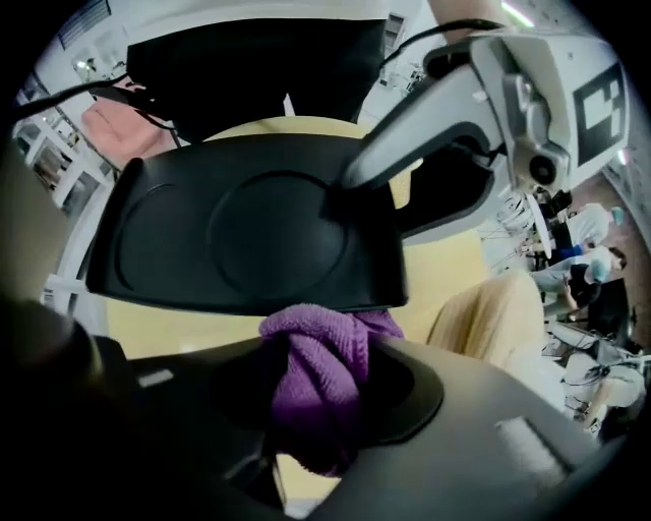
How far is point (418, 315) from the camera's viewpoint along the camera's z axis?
0.592ft
